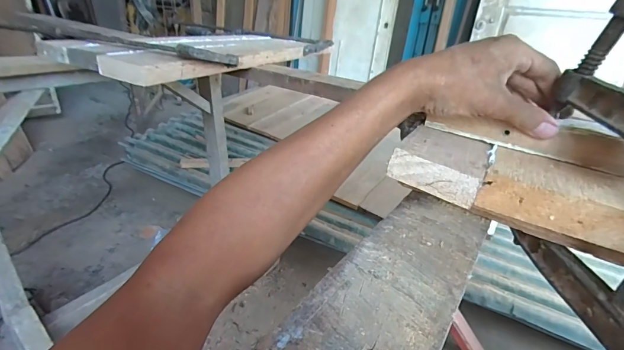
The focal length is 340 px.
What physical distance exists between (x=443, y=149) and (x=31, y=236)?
1841 millimetres

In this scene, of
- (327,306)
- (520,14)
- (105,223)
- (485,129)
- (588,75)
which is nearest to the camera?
(327,306)

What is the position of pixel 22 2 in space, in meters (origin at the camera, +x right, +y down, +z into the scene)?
(-1.814, -1.084, 2.102)

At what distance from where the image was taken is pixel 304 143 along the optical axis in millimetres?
278

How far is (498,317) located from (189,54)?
131.5 centimetres

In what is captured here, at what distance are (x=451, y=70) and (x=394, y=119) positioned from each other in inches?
2.46

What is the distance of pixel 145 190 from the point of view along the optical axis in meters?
1.88

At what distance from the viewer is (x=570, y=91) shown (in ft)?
0.95

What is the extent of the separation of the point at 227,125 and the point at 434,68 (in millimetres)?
1752

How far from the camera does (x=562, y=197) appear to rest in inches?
9.86

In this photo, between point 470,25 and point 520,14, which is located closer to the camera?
point 520,14

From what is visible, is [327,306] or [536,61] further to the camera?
[536,61]

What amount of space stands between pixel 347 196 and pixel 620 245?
1.25m

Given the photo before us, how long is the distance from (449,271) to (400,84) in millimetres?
159

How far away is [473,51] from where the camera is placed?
0.954 feet

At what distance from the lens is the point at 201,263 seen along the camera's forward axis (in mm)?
247

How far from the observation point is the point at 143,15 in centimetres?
239.9

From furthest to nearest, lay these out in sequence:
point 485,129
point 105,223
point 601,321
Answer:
point 105,223 → point 485,129 → point 601,321

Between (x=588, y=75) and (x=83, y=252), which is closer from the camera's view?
(x=588, y=75)

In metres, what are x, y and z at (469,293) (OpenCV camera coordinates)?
(0.537, 0.404, 1.143)

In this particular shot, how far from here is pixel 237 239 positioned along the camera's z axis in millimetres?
255

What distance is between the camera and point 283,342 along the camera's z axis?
0.19 m

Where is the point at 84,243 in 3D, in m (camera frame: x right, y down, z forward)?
(-0.997, 0.302, 1.470)
